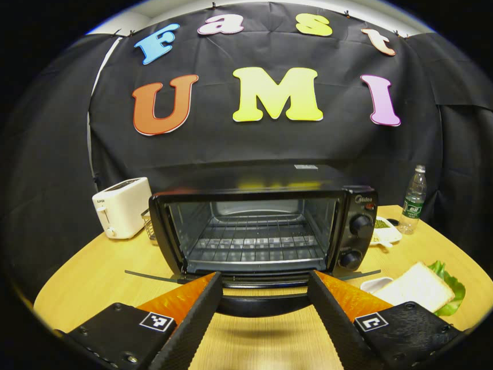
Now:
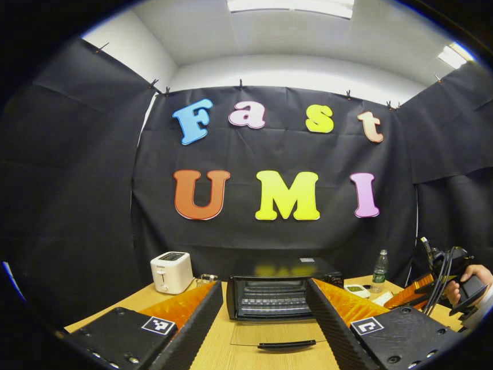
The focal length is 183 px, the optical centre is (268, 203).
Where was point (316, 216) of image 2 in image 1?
[318, 116]
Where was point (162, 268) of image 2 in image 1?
[103, 203]
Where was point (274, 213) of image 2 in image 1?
[259, 112]
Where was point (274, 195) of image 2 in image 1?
[258, 92]
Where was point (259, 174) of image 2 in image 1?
[236, 72]
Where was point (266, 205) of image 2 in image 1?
[247, 104]
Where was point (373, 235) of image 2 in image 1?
[393, 152]
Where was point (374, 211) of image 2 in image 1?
[395, 120]
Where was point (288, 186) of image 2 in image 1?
[277, 81]
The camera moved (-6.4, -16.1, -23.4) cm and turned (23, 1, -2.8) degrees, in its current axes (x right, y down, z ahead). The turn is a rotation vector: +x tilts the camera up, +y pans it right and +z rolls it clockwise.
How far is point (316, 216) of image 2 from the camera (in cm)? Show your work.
Match in image 1: (318, 116)
Lens distortion: too large to triangulate
Estimated depth ≈ 94.0 cm
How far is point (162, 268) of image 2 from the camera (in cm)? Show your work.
Match in image 1: (103, 203)
Lens distortion: too large to triangulate
Estimated depth ≈ 54.5 cm
